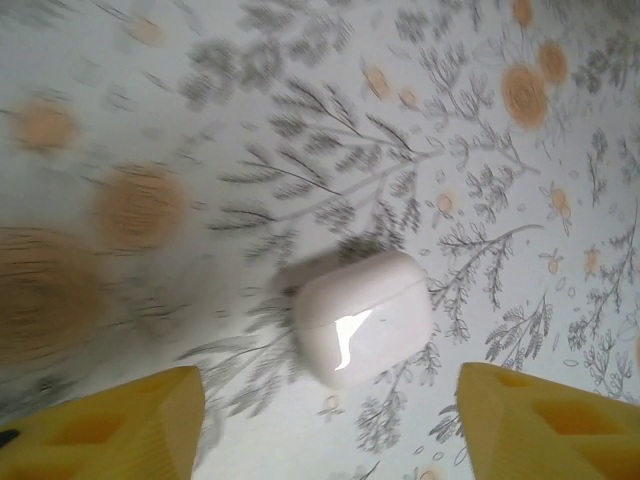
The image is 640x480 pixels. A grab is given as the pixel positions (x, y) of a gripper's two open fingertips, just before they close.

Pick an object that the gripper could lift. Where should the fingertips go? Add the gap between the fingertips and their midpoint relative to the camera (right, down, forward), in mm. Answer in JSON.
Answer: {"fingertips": [[333, 239], [378, 388]], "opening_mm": 65, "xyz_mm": [14, 31, 161]}

